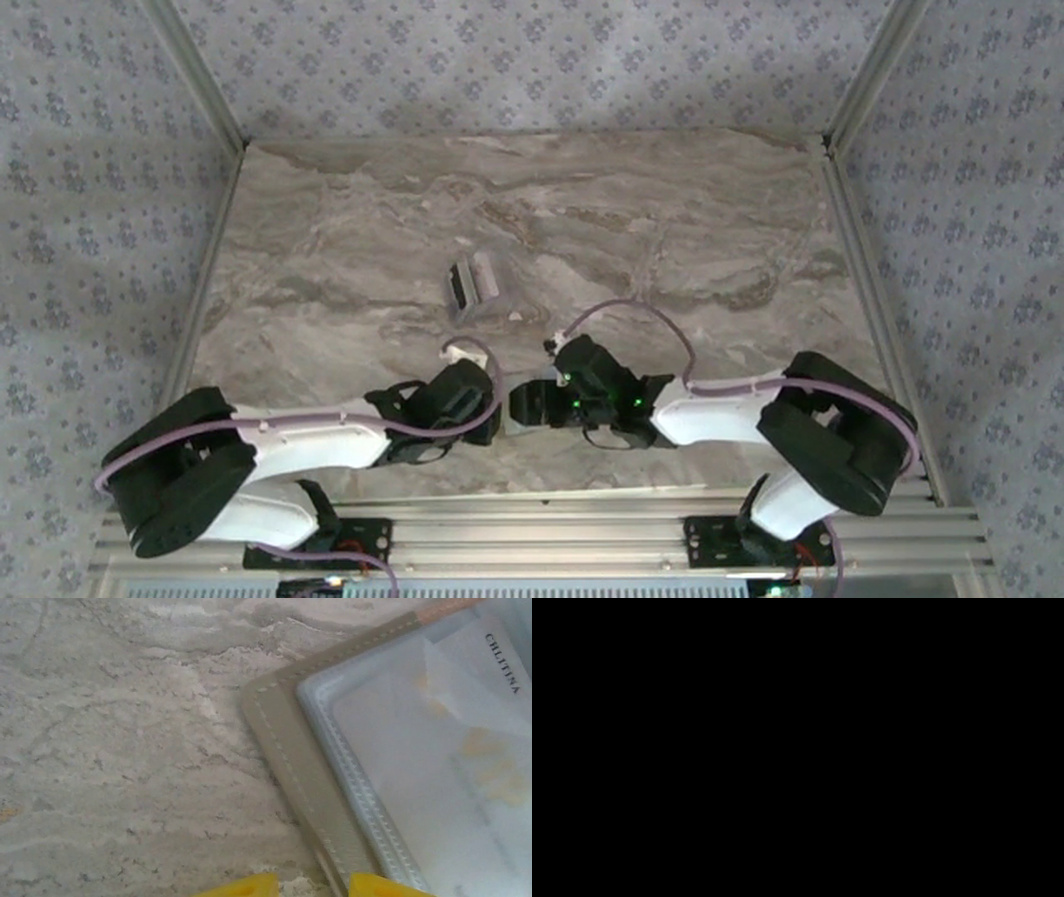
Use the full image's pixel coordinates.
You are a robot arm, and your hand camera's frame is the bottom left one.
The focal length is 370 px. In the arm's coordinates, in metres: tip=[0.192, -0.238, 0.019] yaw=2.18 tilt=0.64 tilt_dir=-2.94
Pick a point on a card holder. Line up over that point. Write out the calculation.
Card holder: at (285, 743)
Spot straight below the gripper: (306, 888)
Gap right in the picture ≈ -0.006 m
Gap up in the picture ≈ 0.038 m
Picture right, in the arm's axes = (cos(yaw), sin(yaw)) = (cos(2.18), sin(2.18)) = (-0.572, 0.820)
Picture up, in the arm's axes = (-sin(yaw), cos(yaw)) = (-0.820, -0.572)
Move = gap right · picture right + gap up · picture up = -0.006 · (-0.572, 0.820) + 0.038 · (-0.820, -0.572) = (-0.028, -0.027) m
Target = tip + move = (0.192, -0.238) + (-0.028, -0.027) = (0.164, -0.265) m
Distance to move = √((-0.028)² + (-0.027)²) = 0.039 m
Lined up before the move (within 0.02 m)? 0.039 ≥ 0.02, so no
